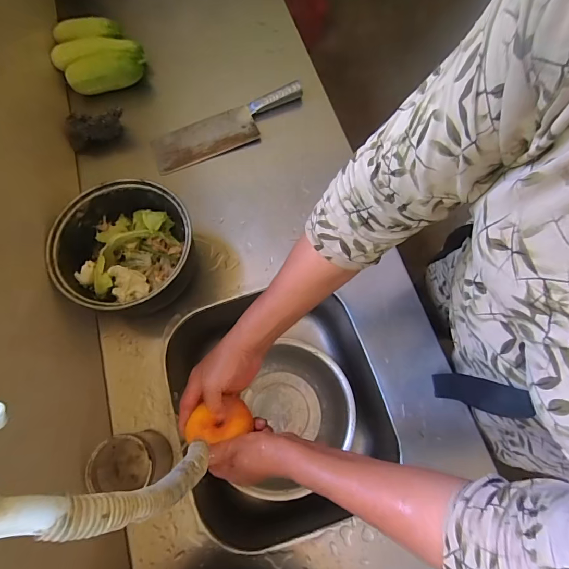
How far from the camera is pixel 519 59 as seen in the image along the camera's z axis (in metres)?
0.203

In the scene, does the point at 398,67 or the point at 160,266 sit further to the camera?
the point at 398,67

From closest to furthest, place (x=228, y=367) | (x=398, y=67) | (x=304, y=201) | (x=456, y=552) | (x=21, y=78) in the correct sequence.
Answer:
(x=456, y=552), (x=228, y=367), (x=304, y=201), (x=21, y=78), (x=398, y=67)

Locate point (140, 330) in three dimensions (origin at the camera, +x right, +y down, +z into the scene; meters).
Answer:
(-0.244, 0.078, 0.628)

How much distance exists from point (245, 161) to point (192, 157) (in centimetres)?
10.1

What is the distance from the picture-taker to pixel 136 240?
0.612 metres

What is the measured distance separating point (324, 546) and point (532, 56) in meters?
0.566

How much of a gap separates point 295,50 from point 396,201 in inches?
25.08

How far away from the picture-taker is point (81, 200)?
56.6 cm

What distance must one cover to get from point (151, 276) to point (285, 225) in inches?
9.53

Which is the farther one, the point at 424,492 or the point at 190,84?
the point at 190,84

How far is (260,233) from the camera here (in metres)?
0.652

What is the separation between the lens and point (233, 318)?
2.340 feet

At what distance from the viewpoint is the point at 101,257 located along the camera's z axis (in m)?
0.560

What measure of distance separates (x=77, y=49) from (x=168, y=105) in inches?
7.71

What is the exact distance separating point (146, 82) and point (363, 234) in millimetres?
708

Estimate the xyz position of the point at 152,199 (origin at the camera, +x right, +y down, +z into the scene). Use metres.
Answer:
(-0.214, -0.137, 0.601)

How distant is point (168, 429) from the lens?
56.1 centimetres

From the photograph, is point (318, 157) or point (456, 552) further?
point (318, 157)

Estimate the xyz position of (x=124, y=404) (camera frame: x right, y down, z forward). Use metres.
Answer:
(-0.246, 0.183, 0.568)

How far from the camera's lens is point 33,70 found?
764mm

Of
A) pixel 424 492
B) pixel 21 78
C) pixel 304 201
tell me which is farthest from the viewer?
pixel 21 78

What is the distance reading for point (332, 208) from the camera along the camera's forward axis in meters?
0.374
